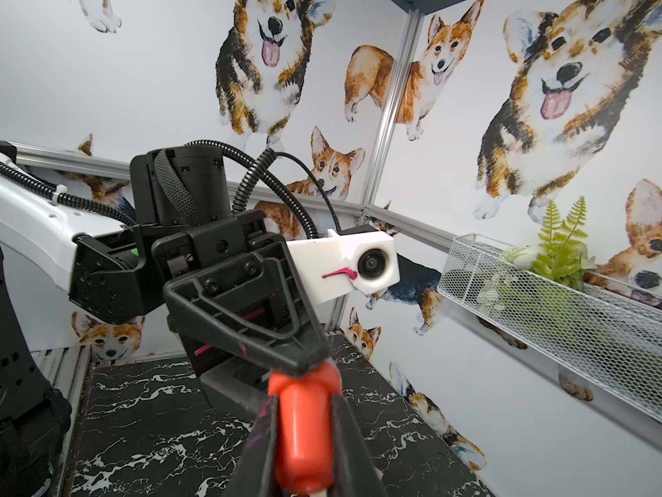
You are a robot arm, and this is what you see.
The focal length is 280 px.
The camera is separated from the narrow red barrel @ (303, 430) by 8 centimetres.
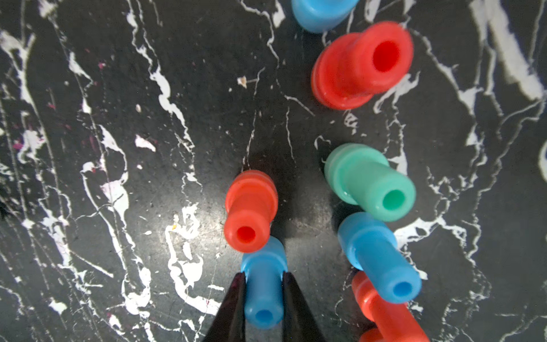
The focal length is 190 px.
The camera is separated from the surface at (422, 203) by 11 centimetres.
